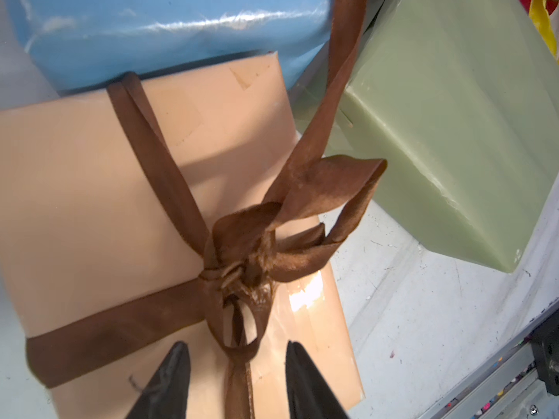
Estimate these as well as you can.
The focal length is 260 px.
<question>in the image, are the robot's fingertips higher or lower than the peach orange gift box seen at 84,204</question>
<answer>lower</answer>
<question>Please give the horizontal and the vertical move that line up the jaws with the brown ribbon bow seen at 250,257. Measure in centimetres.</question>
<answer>right 0.3 cm and up 3.2 cm</answer>
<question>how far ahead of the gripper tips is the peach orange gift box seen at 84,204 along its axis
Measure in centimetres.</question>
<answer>2.6 cm</answer>
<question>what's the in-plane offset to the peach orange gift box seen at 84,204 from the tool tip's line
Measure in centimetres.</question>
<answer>left 5.9 cm and up 4.5 cm</answer>
